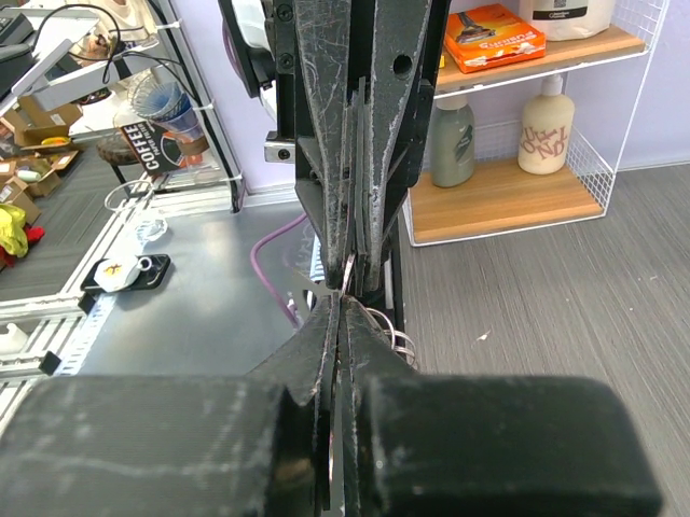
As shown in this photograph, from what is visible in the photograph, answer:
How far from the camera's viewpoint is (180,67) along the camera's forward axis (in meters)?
0.675

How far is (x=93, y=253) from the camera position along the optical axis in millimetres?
815

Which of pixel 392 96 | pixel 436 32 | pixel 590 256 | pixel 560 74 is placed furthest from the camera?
pixel 560 74

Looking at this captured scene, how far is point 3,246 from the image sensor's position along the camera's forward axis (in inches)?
85.46

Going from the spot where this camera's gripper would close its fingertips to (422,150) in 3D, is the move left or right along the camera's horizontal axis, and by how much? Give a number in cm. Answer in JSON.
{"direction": "right", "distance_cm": 3.9}

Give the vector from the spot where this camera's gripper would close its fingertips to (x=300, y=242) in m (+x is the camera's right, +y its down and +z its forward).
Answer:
(-0.077, -0.044, 0.578)

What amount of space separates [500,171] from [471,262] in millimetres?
224

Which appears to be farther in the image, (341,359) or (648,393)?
(648,393)

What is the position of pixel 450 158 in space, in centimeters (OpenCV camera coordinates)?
(17.4, -16.7, 71.0)

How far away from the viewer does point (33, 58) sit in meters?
0.440

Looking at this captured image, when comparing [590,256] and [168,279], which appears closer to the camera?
[590,256]

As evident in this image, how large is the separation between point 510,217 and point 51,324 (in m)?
0.769

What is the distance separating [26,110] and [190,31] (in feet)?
10.338

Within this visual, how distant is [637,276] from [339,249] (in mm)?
573

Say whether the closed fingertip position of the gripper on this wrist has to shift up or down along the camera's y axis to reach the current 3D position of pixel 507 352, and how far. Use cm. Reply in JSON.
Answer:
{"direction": "down", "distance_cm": 9.8}

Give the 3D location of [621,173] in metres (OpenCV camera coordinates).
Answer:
(0.470, -0.144, 0.714)

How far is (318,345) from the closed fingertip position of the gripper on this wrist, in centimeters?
5.0

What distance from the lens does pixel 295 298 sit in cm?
60.7

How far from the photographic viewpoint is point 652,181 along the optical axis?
0.688 meters

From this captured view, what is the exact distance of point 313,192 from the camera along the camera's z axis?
19.3 cm

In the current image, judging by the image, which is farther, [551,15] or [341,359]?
[551,15]

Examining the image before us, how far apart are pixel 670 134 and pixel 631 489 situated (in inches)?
35.91

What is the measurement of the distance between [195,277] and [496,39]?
56.9cm

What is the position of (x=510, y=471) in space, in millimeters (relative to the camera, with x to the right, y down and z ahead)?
(12, 15, 30)

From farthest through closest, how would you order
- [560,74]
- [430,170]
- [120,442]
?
[430,170] → [560,74] → [120,442]

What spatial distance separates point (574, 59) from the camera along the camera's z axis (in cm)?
49.6

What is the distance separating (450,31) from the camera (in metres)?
0.574
